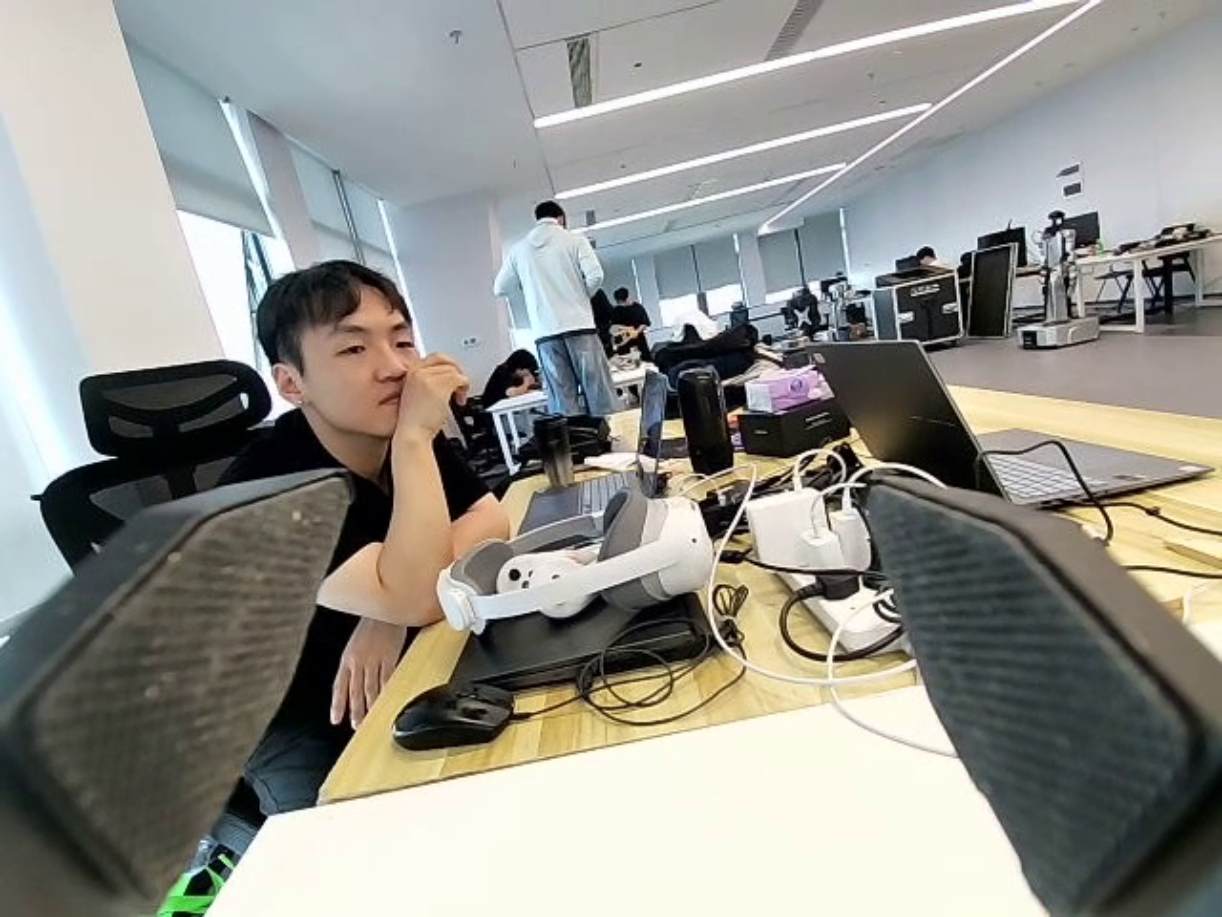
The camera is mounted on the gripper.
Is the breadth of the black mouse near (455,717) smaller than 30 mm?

no

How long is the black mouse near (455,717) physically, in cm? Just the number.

10.1

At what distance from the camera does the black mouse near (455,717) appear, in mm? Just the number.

488

